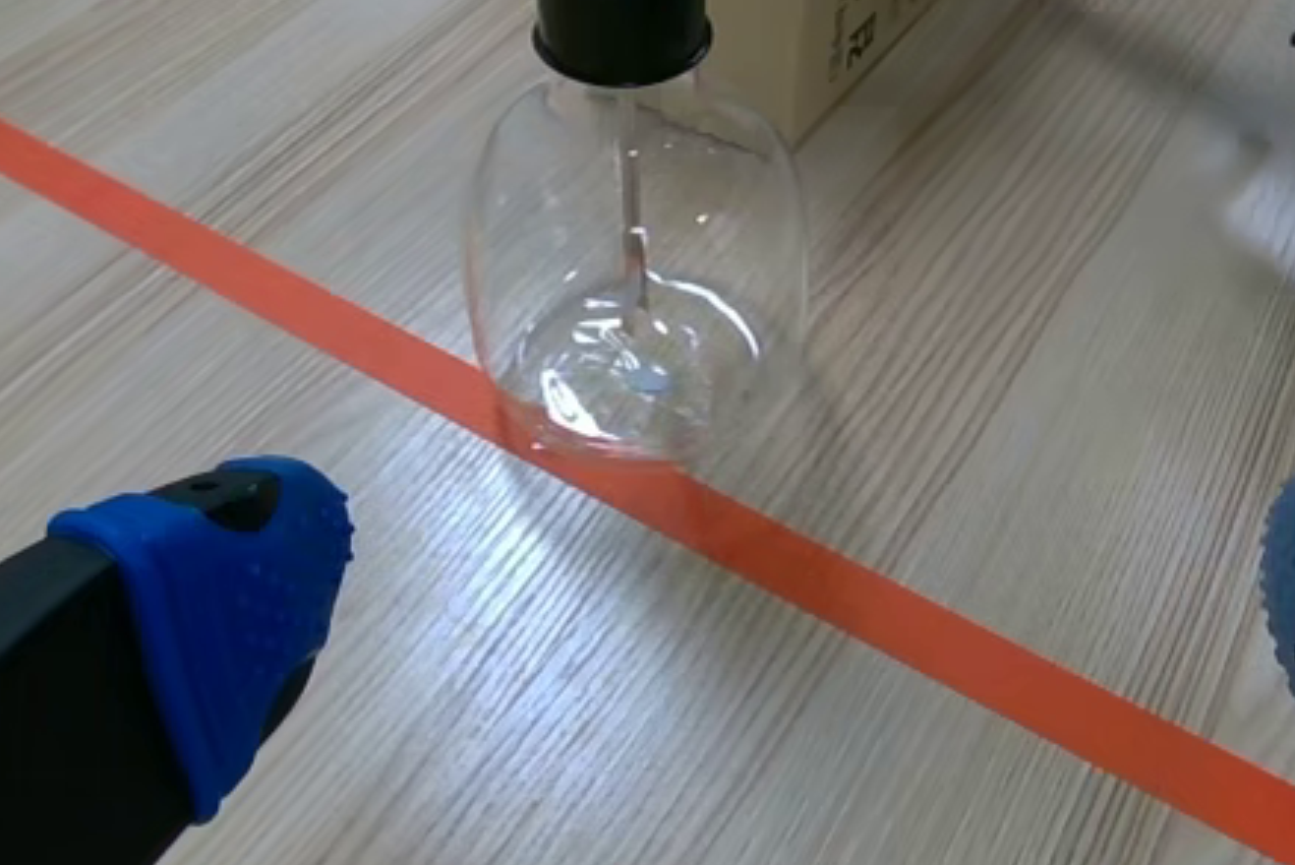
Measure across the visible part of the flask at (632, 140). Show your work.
Actual size ≈ 7.3 cm
Edge pixels: (488, 140), (780, 140)
Apparent size = 780 - 488 = 292 px
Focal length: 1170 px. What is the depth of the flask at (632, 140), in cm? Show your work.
Depth = focal length · actual size / apparent size = 1170 · 7.3 / 292 = 29.2 cm
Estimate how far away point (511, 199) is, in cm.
28.0
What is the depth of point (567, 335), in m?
0.298
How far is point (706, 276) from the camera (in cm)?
29.4
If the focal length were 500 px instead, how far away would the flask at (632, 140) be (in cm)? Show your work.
Depth = focal length · actual size / apparent size = 500 · 7.3 / 292 = 12.5 cm
